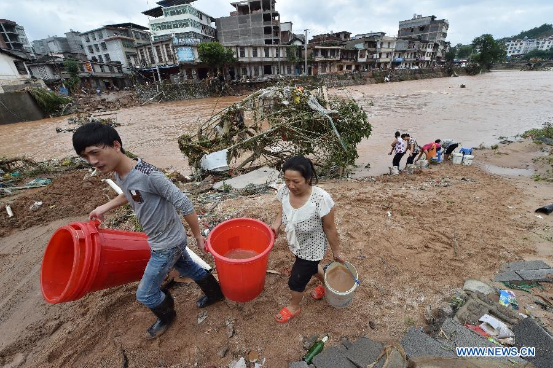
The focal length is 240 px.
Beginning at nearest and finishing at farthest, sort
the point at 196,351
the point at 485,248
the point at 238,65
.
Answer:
the point at 196,351
the point at 485,248
the point at 238,65

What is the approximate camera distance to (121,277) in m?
2.06

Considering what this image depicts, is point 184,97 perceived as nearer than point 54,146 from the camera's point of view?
No

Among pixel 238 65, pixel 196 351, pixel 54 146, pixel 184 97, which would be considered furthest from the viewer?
pixel 238 65

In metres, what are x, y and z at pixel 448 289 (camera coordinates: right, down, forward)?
(1.93, 1.18, 2.64)

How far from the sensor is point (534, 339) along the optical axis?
1.86 meters

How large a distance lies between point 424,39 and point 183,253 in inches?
3355

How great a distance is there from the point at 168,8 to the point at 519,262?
156 feet

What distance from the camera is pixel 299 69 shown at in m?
40.4

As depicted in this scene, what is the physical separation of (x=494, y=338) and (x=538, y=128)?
15.7 m

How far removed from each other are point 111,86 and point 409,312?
40.6 meters

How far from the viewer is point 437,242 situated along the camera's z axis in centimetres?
343

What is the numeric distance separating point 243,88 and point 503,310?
109 ft

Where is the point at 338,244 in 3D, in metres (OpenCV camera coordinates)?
(0.54, 0.52, 2.05)

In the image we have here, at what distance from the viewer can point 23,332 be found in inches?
94.7

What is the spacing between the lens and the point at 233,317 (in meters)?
2.36

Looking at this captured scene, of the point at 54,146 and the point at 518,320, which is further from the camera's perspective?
the point at 54,146

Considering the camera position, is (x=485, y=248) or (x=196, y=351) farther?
(x=485, y=248)

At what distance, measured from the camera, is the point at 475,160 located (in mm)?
7867

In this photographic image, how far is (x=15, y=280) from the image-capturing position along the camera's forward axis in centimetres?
311

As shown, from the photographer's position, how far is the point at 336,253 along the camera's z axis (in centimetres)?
207

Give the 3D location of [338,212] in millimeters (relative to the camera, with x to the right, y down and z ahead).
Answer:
(1096, 512, 4180)

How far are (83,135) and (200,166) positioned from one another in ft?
16.6
